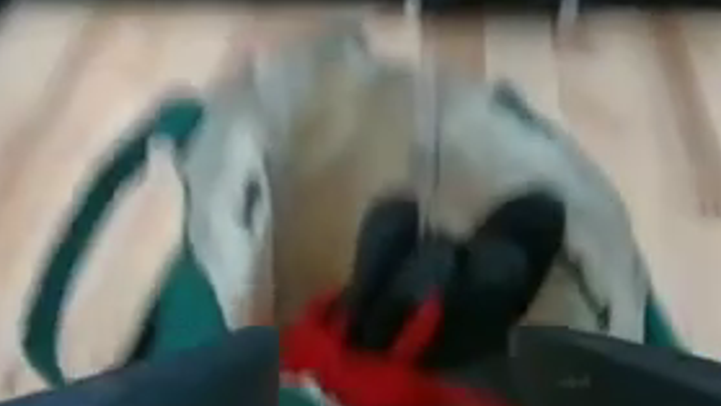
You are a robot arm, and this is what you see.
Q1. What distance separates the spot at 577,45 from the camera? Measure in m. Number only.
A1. 0.565

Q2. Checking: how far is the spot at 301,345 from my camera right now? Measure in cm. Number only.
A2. 25.7

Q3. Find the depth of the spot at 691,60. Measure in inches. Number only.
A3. 21.5

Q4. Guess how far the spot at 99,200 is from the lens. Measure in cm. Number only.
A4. 27.1

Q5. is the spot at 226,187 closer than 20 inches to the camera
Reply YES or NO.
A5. YES.

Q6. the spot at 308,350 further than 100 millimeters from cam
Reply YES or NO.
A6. YES.

